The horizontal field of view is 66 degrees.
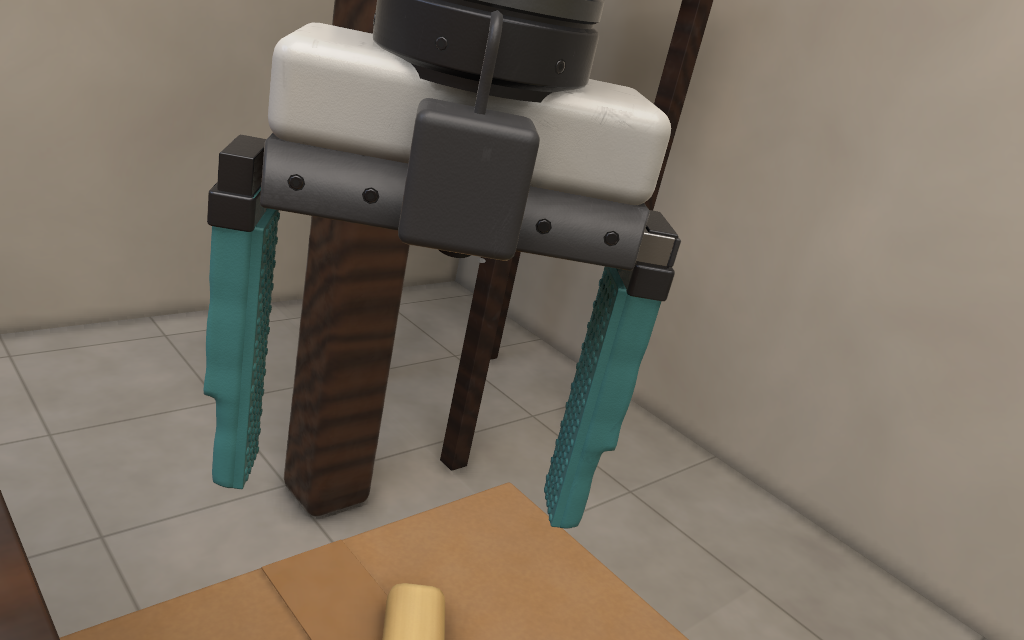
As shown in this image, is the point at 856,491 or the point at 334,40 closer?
the point at 334,40

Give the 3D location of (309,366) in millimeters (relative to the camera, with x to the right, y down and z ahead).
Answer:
(-321, 74, 1259)

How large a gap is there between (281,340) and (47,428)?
22.15 inches

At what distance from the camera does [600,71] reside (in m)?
1.91

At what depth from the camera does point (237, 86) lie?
1751 millimetres

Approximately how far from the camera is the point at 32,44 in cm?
147.2

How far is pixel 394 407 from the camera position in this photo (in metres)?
1.71

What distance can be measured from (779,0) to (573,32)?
1540 mm

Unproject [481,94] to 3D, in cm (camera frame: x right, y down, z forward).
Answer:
(-0.8, -5.8, 20.3)

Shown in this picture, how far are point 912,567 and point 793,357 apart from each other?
0.45 m

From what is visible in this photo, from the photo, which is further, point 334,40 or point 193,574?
point 193,574

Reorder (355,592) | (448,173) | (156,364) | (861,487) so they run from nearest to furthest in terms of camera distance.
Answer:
(448,173) < (355,592) < (861,487) < (156,364)

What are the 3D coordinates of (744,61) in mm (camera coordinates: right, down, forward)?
(476, -529, 1628)

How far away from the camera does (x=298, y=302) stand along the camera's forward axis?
2082 mm

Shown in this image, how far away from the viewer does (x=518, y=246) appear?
23.5cm

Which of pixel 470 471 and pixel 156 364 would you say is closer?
pixel 470 471

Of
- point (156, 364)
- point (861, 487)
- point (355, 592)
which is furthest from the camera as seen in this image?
point (156, 364)

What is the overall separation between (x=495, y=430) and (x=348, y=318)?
61.2 cm

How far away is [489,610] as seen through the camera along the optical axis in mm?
714

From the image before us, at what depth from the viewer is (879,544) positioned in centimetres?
154.3

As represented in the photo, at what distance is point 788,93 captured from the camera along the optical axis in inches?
61.65

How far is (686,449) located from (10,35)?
1.58 metres

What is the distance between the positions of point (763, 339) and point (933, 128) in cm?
51.7
